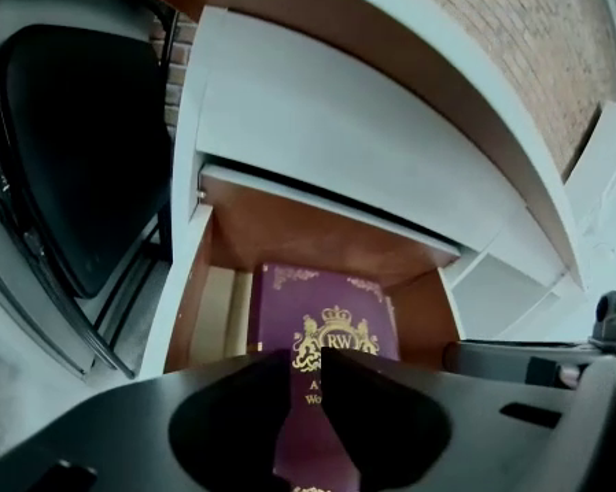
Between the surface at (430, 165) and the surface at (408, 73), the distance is 0.065 m.
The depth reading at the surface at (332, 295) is 0.220 m.
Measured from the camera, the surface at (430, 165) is 0.128 m away.
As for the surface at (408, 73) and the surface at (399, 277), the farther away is the surface at (399, 277).
